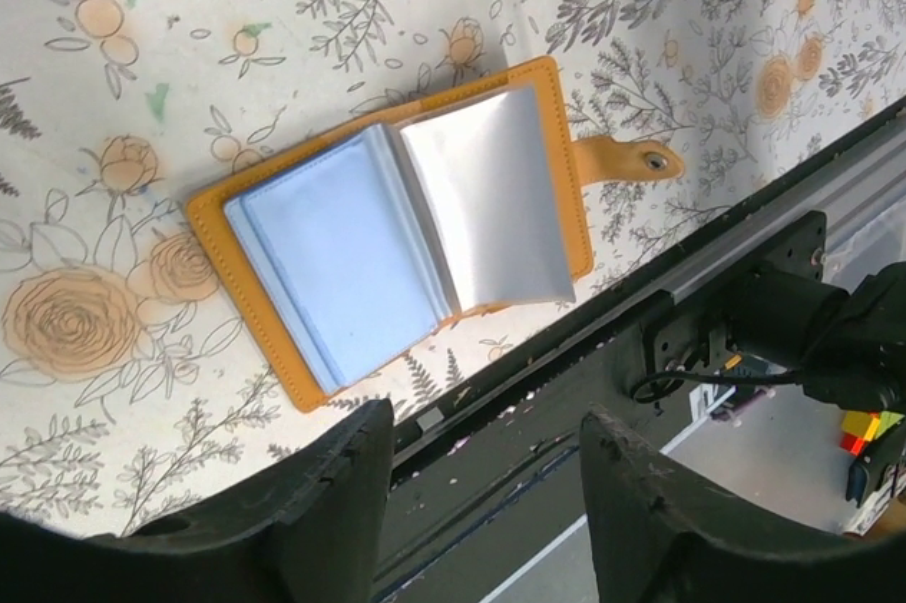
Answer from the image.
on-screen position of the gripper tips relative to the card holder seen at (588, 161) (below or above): below
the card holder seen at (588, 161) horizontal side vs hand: right
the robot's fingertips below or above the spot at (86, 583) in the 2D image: above
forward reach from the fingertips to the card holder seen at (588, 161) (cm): 15
